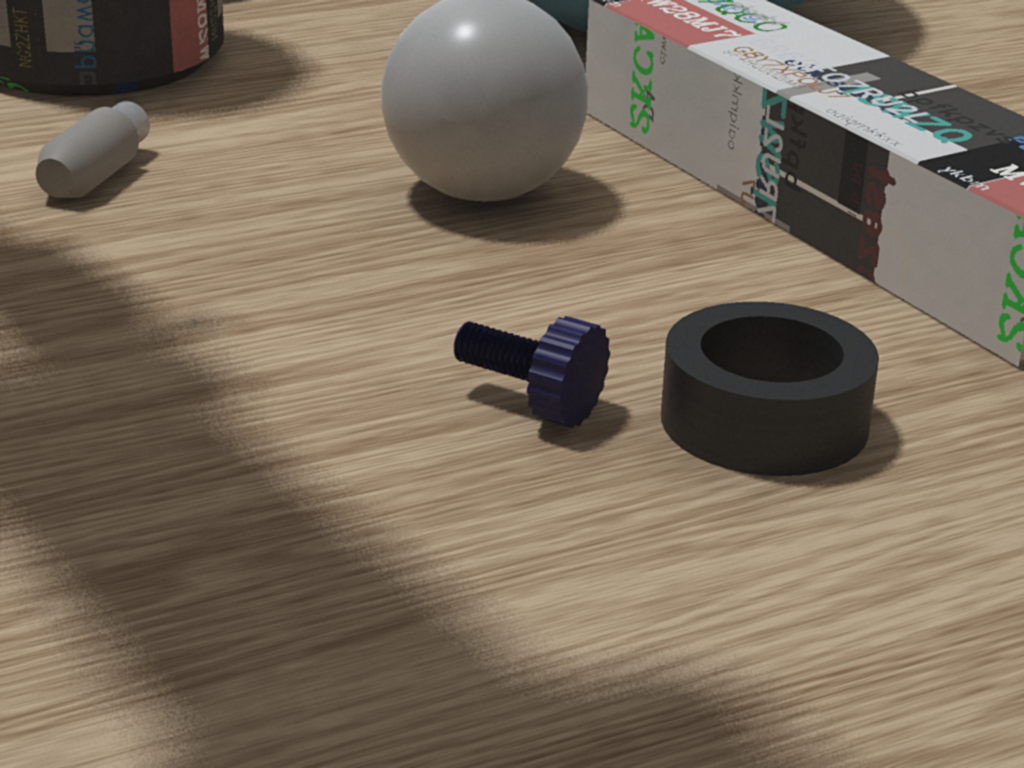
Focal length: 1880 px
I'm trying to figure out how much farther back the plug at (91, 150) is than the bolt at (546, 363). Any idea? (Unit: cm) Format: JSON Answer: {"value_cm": 11}
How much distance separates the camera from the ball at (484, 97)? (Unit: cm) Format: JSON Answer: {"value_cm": 50}
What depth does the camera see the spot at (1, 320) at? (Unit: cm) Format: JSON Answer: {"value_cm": 47}
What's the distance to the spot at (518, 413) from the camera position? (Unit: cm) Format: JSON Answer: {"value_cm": 43}
